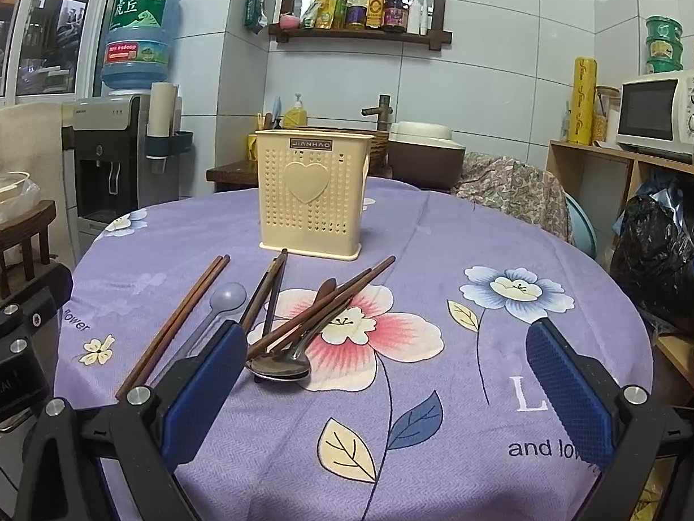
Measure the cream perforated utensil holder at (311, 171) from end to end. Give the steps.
Real span ≈ 15.8 cm
Edge pixels: (301, 253), (314, 129)
Span in pixels = sqrt((314 - 301)^2 + (253 - 129)^2) = 125 px
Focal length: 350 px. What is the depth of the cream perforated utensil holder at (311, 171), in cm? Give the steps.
Depth = focal length * real span / span in pixels = 350 * 15.8 / 125 = 44.2 cm
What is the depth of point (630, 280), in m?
0.686
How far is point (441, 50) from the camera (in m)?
1.326
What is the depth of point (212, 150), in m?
1.082
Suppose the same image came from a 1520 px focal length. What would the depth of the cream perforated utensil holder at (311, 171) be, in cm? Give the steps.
Depth = focal length * real span / span in pixels = 1520 * 15.8 / 125 = 192.1 cm
